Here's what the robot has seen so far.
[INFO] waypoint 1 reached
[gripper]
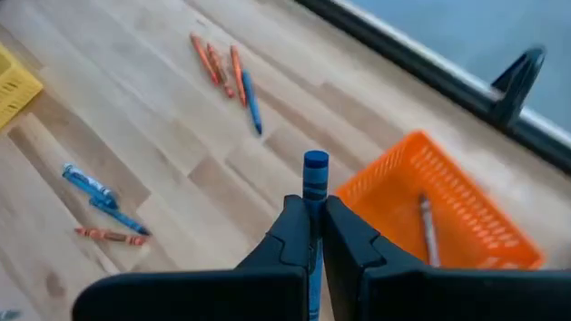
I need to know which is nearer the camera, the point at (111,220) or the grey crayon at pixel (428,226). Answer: The grey crayon at pixel (428,226)
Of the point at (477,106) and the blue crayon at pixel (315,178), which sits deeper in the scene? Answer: The point at (477,106)
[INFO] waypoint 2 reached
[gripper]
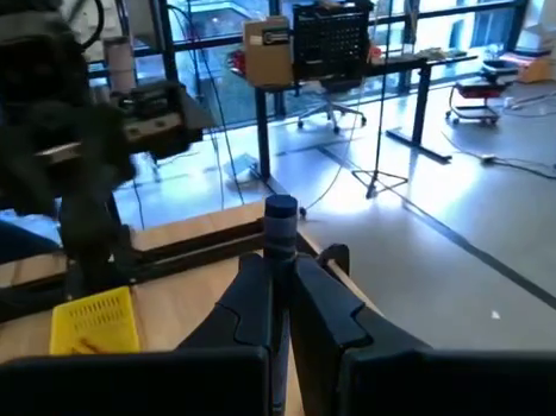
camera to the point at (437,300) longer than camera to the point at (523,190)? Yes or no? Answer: No
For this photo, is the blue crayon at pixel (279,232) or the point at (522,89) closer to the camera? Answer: The blue crayon at pixel (279,232)
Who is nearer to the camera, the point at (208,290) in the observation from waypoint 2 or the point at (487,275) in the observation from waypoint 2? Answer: The point at (208,290) in the observation from waypoint 2
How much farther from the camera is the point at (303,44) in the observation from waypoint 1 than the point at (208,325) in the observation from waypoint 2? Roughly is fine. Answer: 326 millimetres
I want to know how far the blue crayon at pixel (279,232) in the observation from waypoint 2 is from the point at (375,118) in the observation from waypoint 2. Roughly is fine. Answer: 4100 millimetres
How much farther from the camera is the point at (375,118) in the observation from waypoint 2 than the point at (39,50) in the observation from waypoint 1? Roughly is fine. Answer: 3521 millimetres
